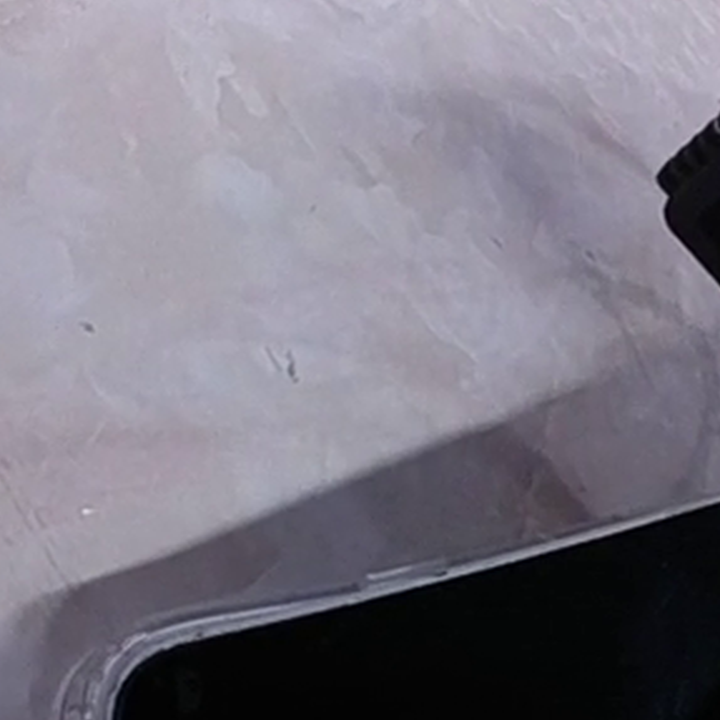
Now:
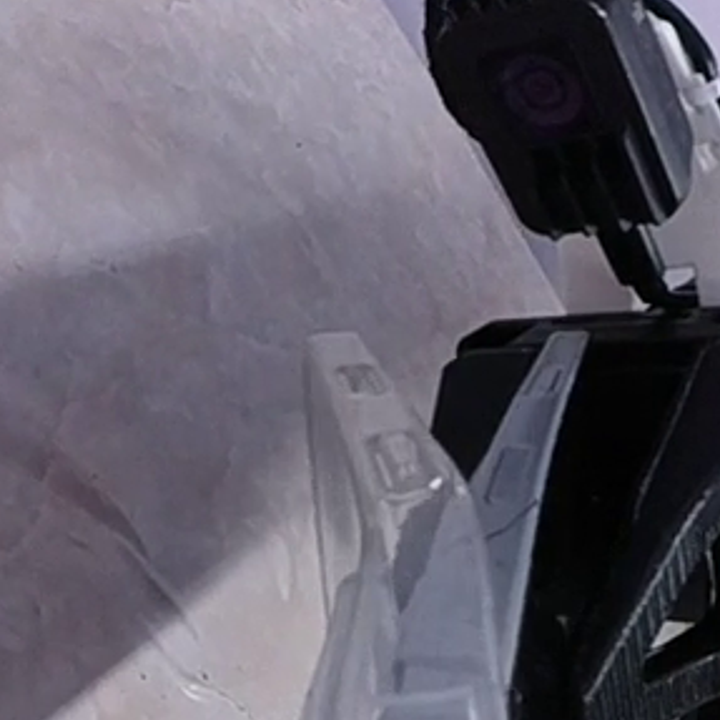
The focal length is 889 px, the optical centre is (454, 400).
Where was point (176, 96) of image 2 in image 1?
[626, 76]
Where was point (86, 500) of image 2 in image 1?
[572, 516]
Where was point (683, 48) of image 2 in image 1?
moved
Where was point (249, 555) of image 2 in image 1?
out of view
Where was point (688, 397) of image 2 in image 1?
moved
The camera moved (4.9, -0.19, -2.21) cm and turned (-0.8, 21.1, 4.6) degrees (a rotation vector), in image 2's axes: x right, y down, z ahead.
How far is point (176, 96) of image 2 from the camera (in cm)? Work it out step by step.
In image 1: (626, 76)
Lens distortion: too large to triangulate
Depth by eye ≈ 32.4 cm
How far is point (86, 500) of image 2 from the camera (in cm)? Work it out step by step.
In image 1: (572, 516)
Lens distortion: too large to triangulate
Depth by eye ≈ 20.6 cm
